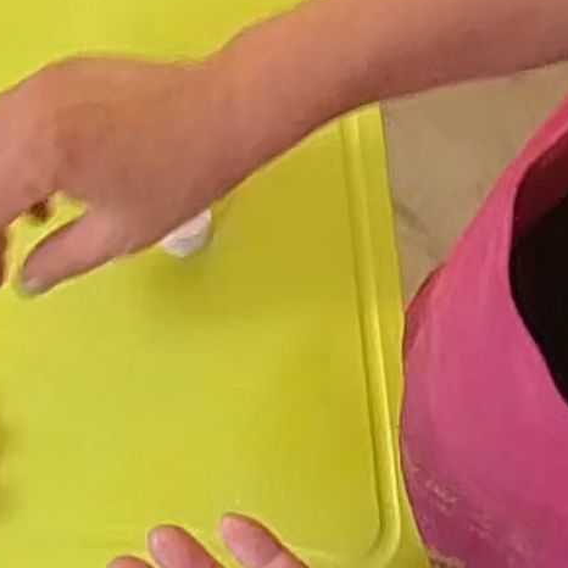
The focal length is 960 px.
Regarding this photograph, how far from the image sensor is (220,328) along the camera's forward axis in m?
0.454

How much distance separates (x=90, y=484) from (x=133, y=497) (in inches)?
0.80

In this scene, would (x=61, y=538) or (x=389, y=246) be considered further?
(x=389, y=246)

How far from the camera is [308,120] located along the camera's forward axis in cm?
35.9

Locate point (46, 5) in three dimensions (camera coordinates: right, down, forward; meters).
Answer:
(-0.121, -0.140, 0.499)

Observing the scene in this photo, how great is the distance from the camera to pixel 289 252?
45.7cm

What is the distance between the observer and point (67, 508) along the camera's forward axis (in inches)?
16.41

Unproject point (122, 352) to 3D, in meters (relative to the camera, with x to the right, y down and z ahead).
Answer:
(-0.076, 0.032, 0.446)

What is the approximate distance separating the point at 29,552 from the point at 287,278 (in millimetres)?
171

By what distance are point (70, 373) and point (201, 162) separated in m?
0.140

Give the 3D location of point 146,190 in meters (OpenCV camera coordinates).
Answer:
(-0.050, -0.033, 0.351)

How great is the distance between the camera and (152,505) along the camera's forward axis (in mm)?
425

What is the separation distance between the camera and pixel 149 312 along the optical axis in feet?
1.480

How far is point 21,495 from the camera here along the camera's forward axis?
414mm

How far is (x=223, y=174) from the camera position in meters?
0.359

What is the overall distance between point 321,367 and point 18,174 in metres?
0.173

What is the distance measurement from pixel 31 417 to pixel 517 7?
0.262 m

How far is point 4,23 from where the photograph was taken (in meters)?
0.492

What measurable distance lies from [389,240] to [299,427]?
0.315 feet
